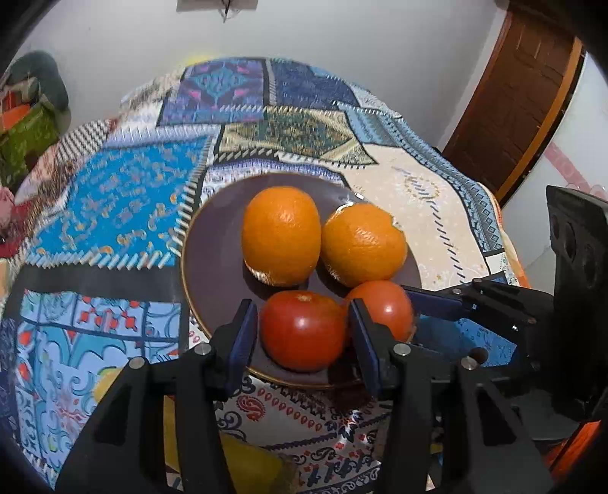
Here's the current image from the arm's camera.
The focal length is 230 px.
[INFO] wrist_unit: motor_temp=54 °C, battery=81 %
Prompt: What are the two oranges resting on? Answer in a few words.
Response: A dark round plate

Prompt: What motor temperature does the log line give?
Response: The log line gives a motor temperature of 54 °C.

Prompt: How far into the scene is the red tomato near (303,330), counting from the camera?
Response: The depth is 10.3 cm.

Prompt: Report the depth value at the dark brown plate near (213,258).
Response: Roughly 15.8 cm from the viewpoint.

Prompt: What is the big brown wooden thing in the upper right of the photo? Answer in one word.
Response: Door

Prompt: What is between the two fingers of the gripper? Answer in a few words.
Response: A red tomato

